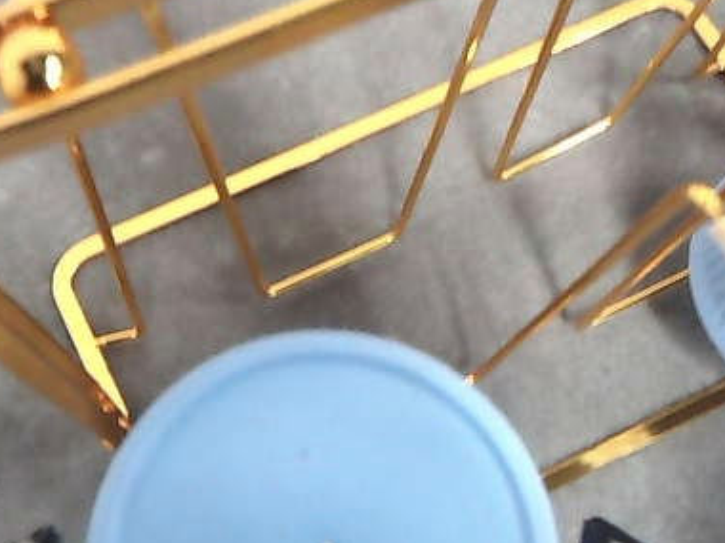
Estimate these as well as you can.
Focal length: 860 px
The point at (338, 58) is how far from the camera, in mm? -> 299 mm.
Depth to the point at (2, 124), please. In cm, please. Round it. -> 9 cm.
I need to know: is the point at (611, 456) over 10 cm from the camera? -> Yep.
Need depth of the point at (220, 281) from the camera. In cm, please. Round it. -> 27 cm.
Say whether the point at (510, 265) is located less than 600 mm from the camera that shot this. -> Yep.
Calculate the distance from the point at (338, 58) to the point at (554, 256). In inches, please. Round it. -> 4 in.
